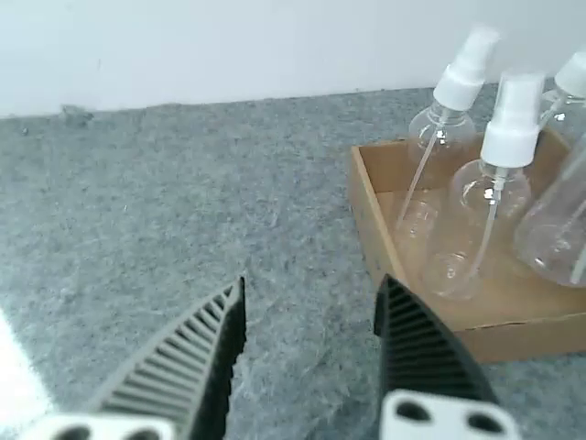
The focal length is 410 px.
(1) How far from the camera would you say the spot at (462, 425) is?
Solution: 2.8 in
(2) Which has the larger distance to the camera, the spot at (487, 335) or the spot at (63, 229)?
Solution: the spot at (63, 229)
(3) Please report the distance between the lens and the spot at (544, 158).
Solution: 11.4 in
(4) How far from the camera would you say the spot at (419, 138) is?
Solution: 9.6 in
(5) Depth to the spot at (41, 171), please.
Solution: 14.3 in
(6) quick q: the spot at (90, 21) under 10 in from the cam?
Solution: nope
